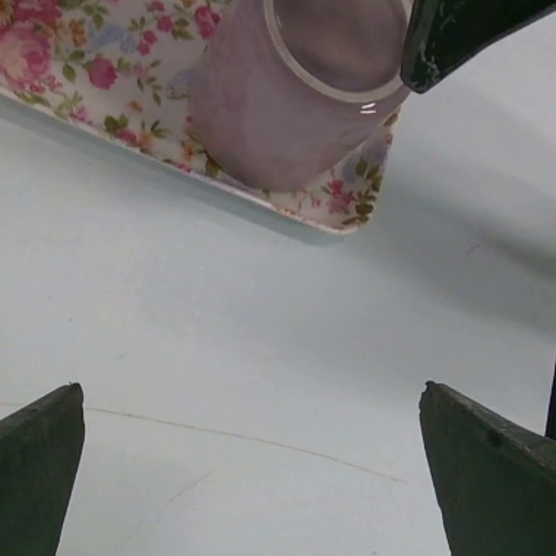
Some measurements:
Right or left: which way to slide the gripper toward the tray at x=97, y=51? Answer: Pretty sure it's left.
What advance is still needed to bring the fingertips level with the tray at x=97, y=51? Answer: Approx. 20.9 centimeters.
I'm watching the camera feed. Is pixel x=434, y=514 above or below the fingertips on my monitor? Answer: In the picture, pixel x=434, y=514 is below the fingertips.
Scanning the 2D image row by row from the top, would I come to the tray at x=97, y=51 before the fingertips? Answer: Yes.
